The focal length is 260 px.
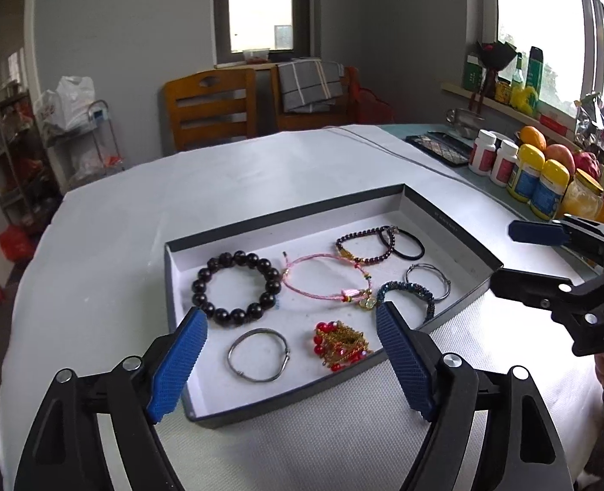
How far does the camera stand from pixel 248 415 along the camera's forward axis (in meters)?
0.144

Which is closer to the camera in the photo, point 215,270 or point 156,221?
point 215,270

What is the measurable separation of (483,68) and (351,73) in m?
0.622

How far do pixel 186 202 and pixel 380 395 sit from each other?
1.151 ft

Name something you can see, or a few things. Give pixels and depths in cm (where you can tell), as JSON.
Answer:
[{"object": "blue bead bracelet", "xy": [403, 285]}, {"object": "black bead bracelet", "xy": [203, 287]}, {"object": "grey tray", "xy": [293, 215], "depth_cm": 27.8}, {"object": "dark palette", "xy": [438, 150], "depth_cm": 52.2}]

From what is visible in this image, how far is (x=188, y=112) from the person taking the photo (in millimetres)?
1005

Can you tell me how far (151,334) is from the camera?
0.201 metres

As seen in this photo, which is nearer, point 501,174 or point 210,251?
point 210,251

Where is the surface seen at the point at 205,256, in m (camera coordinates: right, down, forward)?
(-0.099, 0.011, 0.258)

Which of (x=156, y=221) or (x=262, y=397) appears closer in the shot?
(x=262, y=397)

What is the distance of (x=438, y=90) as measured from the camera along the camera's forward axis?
90.5cm

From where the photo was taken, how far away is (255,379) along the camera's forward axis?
0.580 feet

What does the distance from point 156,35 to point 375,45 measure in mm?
1095

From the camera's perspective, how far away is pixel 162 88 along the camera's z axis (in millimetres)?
928

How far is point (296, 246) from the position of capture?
0.287m

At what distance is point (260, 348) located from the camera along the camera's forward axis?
0.646 ft

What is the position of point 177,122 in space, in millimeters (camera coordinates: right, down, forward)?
(-565, -561, 1013)

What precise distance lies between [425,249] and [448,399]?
0.831 ft
